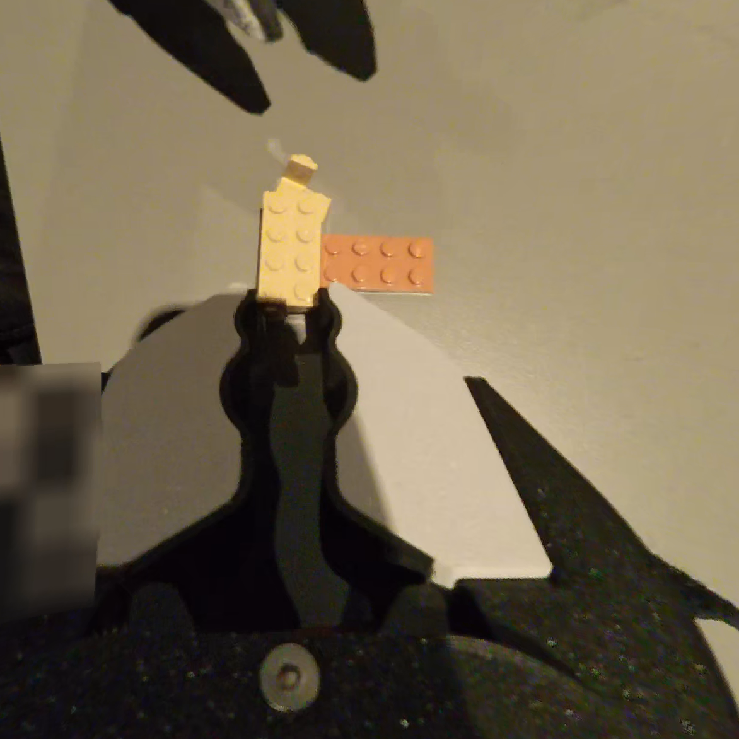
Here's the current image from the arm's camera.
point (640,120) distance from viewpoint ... 0.163 m
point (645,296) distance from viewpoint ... 0.157 m
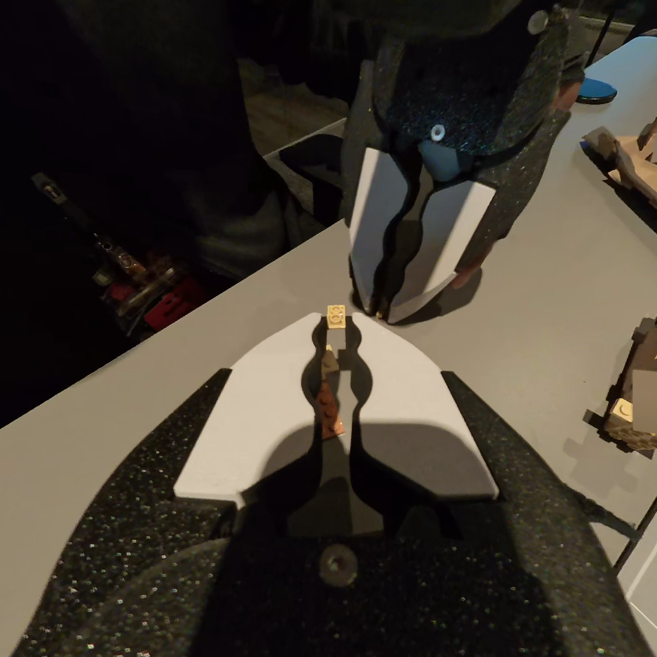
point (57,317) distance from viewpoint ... 0.229 m
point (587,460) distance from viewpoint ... 0.154 m
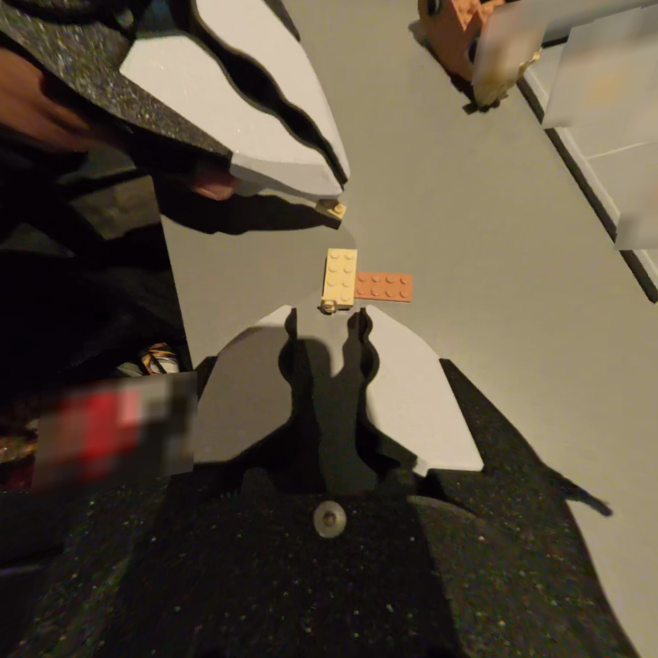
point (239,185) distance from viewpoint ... 0.151 m
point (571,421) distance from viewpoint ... 0.136 m
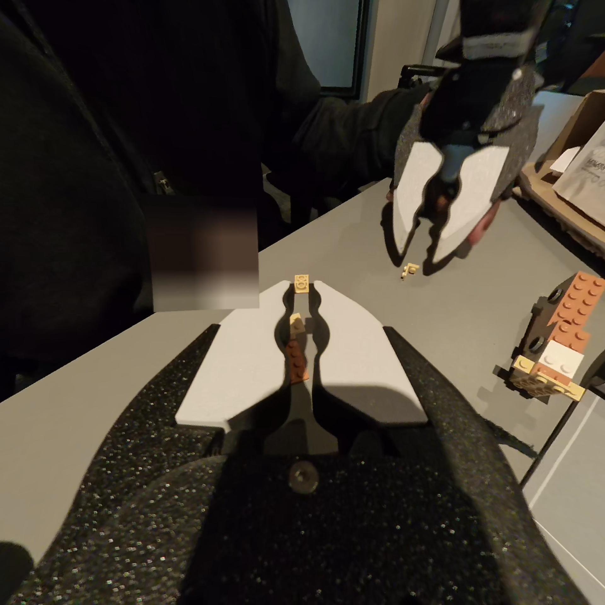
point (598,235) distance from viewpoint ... 0.242 m
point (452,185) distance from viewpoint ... 0.248 m
